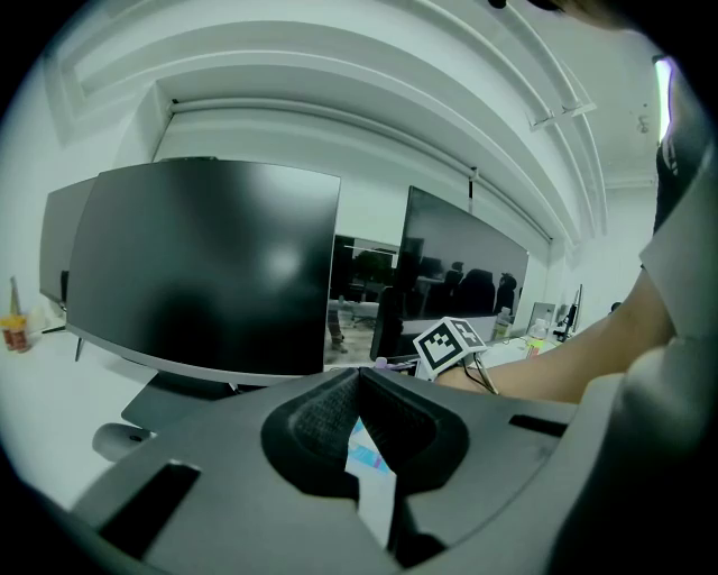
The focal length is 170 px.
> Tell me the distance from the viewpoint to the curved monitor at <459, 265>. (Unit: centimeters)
37.1
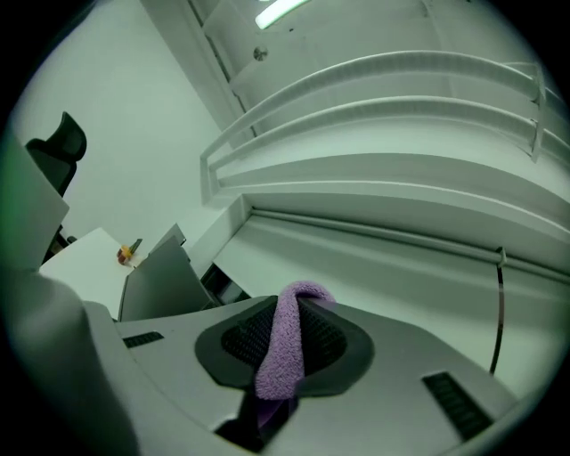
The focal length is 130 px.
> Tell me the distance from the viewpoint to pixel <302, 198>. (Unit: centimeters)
82.3
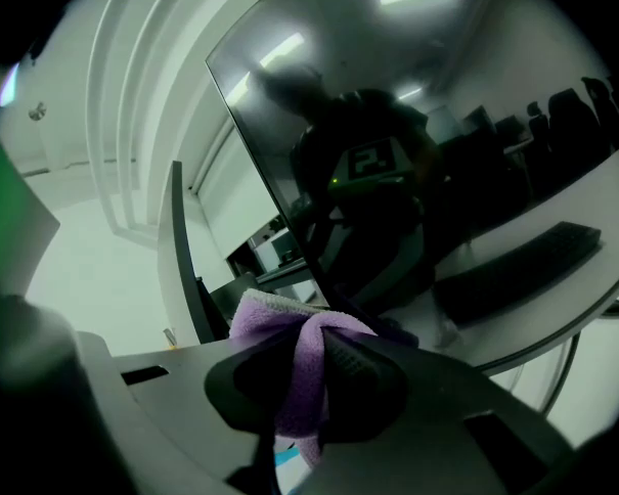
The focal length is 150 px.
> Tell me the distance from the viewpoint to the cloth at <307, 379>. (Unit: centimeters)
8.9
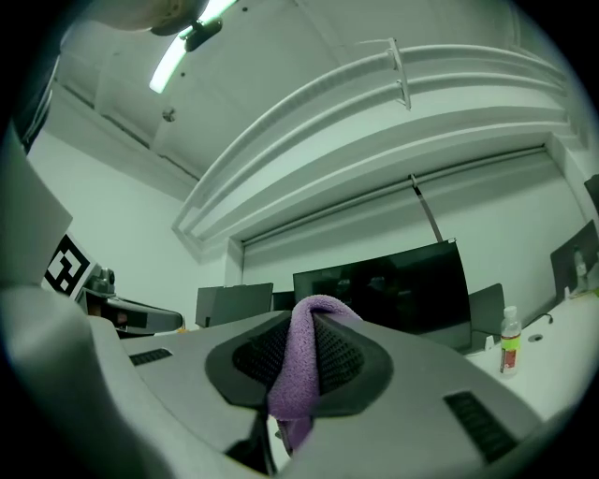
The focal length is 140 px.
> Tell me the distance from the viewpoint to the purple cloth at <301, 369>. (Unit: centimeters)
8.1
